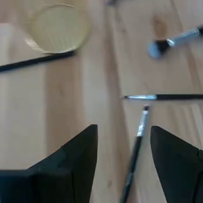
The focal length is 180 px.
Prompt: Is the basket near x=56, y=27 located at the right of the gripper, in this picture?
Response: No

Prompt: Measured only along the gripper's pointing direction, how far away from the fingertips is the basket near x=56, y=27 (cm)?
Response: 15.1

